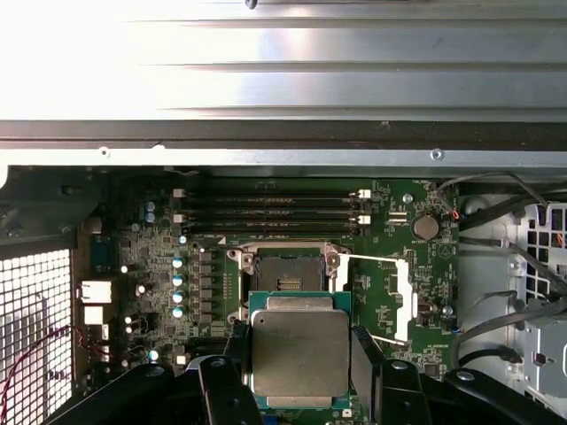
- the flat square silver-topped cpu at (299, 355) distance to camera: 15.2 centimeters
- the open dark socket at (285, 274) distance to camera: 29.7 centimeters
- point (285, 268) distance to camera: 29.7 centimeters
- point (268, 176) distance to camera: 29.8 centimeters
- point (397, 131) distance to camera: 14.6 centimeters
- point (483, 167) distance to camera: 15.0 centimeters
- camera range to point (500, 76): 31.6 centimeters
